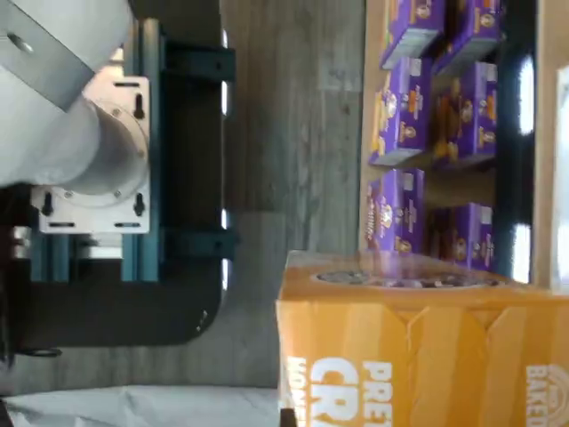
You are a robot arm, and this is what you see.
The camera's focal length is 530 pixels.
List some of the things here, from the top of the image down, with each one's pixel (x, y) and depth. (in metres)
1. purple box: [411, 26]; 0.820 m
2. purple box: [472, 30]; 0.831 m
3. purple box: [401, 129]; 0.812 m
4. purple box: [476, 141]; 0.821 m
5. purple box: [396, 217]; 0.809 m
6. purple box: [471, 227]; 0.813 m
7. white plastic sheet: [126, 406]; 1.020 m

